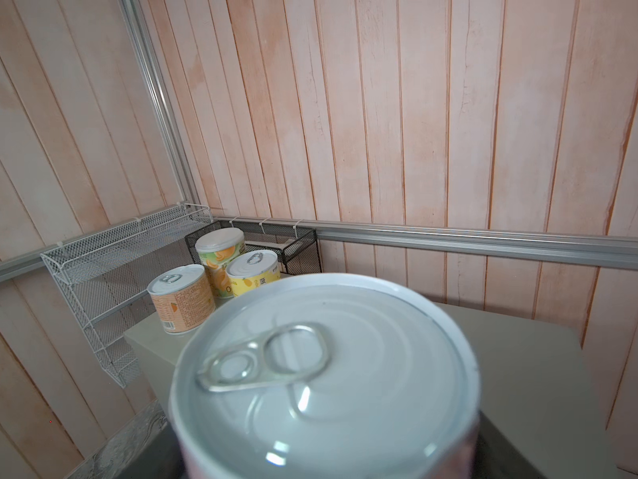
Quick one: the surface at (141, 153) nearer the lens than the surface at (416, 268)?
no
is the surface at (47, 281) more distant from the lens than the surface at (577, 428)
yes
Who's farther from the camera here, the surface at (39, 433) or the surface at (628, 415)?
The surface at (39, 433), I'd say.
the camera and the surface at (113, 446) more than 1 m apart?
no
